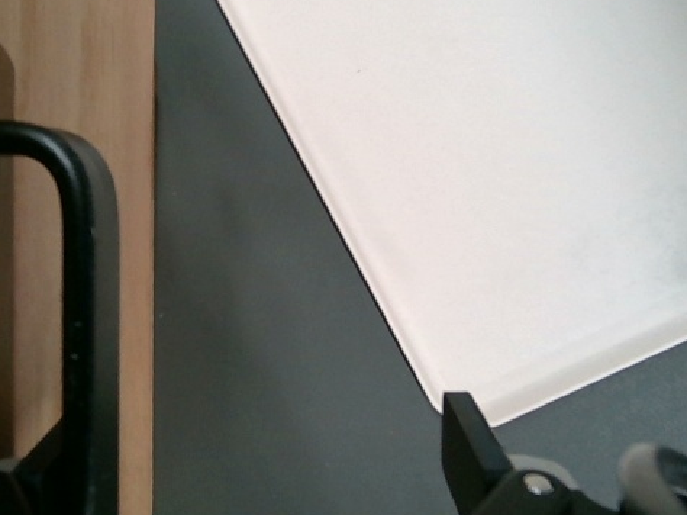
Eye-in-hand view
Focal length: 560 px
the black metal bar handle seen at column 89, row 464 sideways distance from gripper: 1.4 in left.
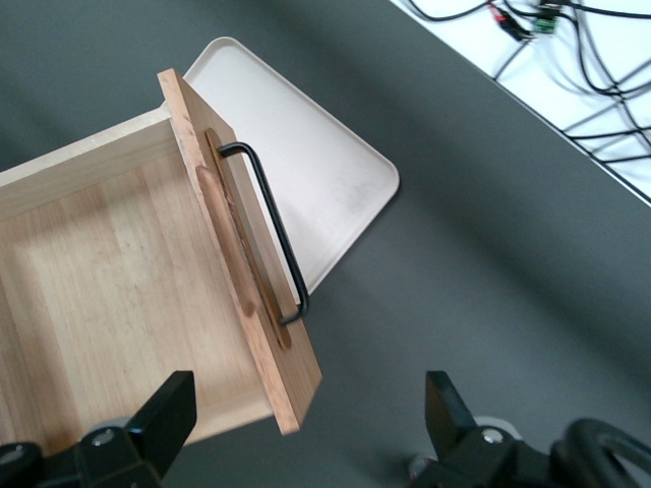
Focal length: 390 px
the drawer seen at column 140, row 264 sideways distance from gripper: 7.5 in left.
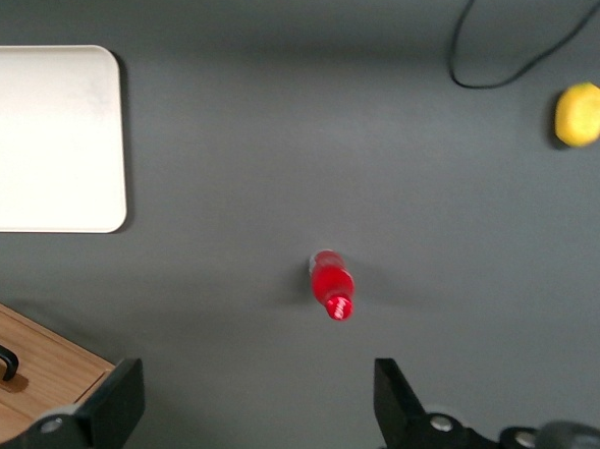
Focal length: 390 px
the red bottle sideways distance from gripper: 2.7 in right.
